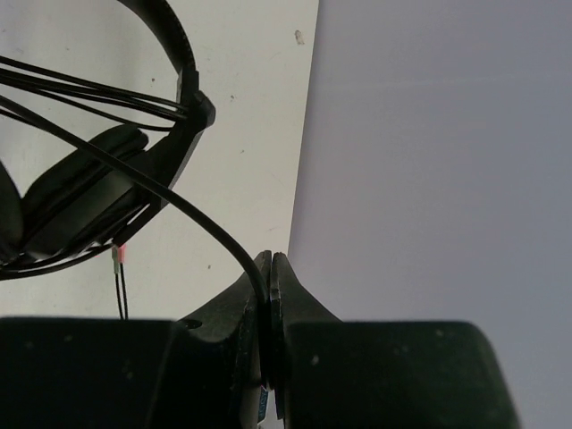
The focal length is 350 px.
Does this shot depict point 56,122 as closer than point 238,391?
No

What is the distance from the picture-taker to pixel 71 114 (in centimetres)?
39.5

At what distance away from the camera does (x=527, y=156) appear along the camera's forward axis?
51.2 centimetres

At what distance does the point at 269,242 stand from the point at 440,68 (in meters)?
0.439

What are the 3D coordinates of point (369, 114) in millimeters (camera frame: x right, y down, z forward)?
(158, -200, 664)

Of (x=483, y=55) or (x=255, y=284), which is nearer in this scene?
(x=255, y=284)

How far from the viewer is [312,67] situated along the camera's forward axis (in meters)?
0.736

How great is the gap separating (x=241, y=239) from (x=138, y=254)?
0.202 metres

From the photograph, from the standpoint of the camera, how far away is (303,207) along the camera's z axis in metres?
0.756

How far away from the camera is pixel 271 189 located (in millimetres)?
689

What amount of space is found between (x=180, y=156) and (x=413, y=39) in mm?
559

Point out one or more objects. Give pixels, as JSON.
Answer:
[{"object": "cord", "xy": [192, 210]}, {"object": "earcups", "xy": [76, 192]}, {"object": "reddish plug", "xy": [121, 254]}]

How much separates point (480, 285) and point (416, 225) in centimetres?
13.8

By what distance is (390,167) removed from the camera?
2.102ft

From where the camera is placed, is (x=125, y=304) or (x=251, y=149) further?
(x=251, y=149)

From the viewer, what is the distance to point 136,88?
17.66 inches

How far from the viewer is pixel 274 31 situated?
24.69 inches

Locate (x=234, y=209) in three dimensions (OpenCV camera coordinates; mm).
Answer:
(-91, -18, 621)
